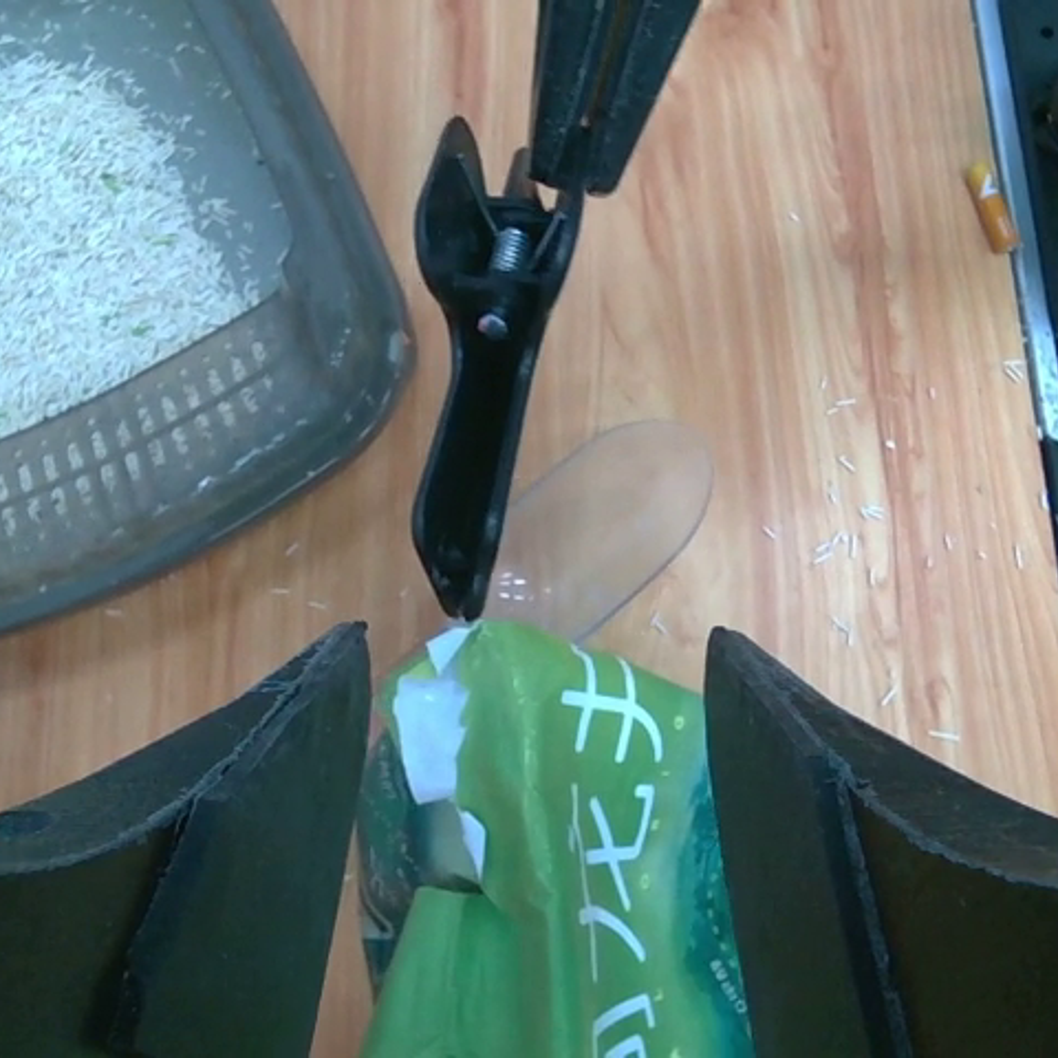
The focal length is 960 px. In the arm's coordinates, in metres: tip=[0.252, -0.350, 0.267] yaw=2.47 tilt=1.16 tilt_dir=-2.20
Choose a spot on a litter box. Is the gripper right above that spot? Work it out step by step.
Litter box: at (62, 353)
Going straight down, the gripper lands at: (566, 696)
Error right in the picture ≈ -0.246 m
Error up in the picture ≈ 0.173 m
Picture right, in the arm's axes = (cos(yaw), sin(yaw)) = (cos(2.47), sin(2.47)) = (-0.783, 0.622)
Picture up, in the arm's axes = (-sin(yaw), cos(yaw)) = (-0.622, -0.783)
Move = error right * picture right + error up * picture up = -0.246 * (-0.783, 0.622) + 0.173 * (-0.622, -0.783) = (0.085, -0.288) m
Target = tip + move = (0.252, -0.350) + (0.085, -0.288) = (0.337, -0.638) m
Distance to move = sqrt(0.085^2 + (-0.288)^2) = 0.300 m
Lined up (within 0.02 m)? 0.300 >= 0.02, so no
